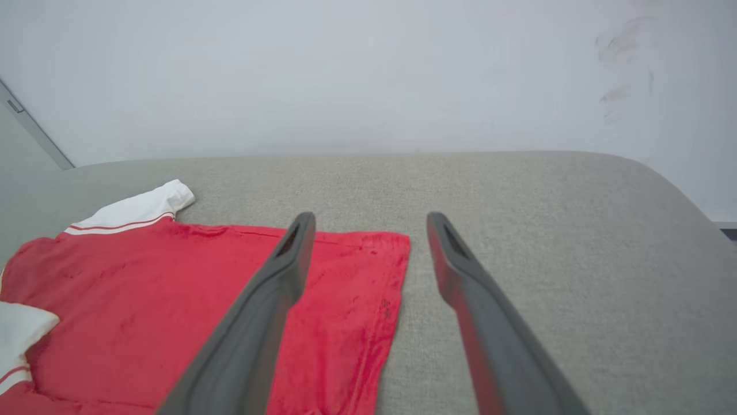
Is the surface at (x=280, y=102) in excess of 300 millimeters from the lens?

Yes.

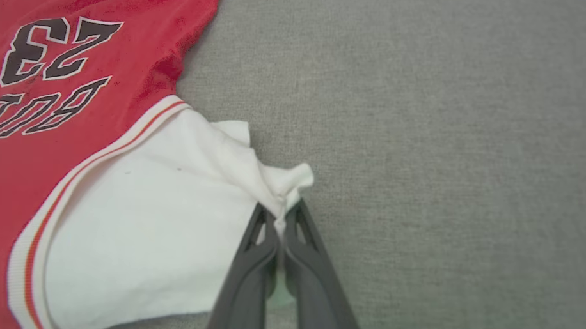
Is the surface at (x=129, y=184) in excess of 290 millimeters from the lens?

No.

